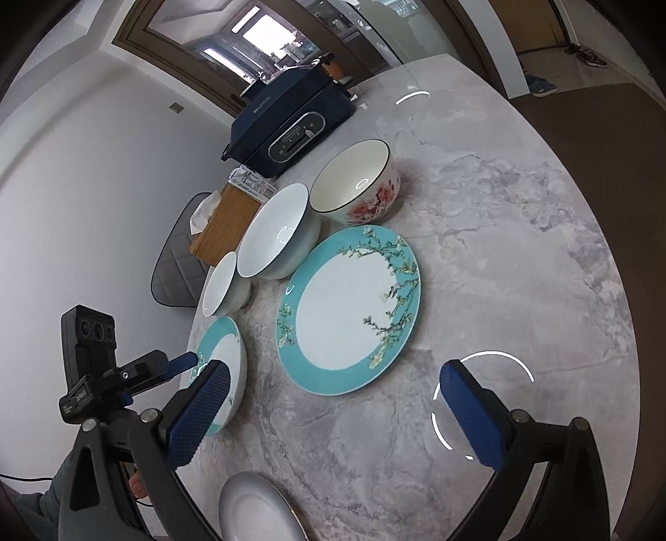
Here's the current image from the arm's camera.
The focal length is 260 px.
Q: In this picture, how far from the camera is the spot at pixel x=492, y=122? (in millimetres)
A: Around 236 millimetres
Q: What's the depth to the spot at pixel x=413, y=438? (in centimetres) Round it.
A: Around 17 centimetres
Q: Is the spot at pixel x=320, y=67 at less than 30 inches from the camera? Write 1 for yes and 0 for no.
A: 1
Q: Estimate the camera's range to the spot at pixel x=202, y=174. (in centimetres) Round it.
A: Around 129 centimetres
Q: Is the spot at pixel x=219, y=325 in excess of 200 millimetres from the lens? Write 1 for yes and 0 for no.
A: 1
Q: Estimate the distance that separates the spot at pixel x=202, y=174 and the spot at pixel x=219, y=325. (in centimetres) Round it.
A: Around 128 centimetres
